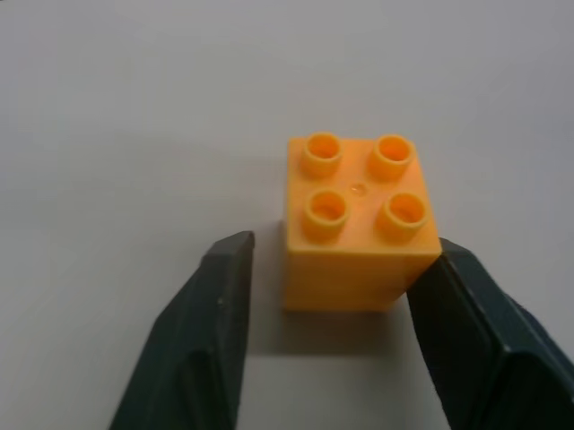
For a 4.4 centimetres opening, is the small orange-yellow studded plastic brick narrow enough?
Yes
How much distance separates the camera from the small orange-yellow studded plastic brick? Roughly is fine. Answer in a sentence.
In camera coordinates, the small orange-yellow studded plastic brick has a depth of 7 centimetres.
